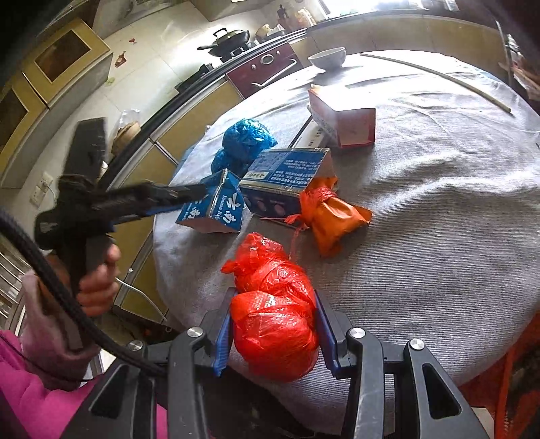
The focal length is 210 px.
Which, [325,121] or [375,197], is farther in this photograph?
[325,121]

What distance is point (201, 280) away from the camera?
21.8 cm

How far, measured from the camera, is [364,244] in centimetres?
14.6

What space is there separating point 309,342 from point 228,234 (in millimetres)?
175

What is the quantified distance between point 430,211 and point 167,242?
347mm

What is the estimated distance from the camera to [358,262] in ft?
0.464

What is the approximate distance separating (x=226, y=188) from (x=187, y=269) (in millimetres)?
111

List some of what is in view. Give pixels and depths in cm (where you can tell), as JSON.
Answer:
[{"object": "orange bag", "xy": [332, 215], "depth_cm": 14.2}, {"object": "red plastic bag", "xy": [273, 321], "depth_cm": 8.4}, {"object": "long thin stick", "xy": [441, 75]}]

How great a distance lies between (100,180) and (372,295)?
0.718m

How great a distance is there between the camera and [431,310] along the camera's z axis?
96 mm

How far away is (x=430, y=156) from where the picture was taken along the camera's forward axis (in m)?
0.148

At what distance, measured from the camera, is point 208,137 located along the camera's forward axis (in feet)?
1.756

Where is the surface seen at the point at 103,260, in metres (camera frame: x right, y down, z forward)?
(-0.155, 0.021, 0.142)

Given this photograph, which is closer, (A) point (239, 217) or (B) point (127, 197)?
(B) point (127, 197)

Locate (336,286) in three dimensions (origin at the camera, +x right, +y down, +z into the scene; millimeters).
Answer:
(45, 34, 141)

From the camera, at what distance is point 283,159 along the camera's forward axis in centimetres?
18.7

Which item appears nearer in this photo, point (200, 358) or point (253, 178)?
point (200, 358)

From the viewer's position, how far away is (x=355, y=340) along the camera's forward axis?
0.069 meters
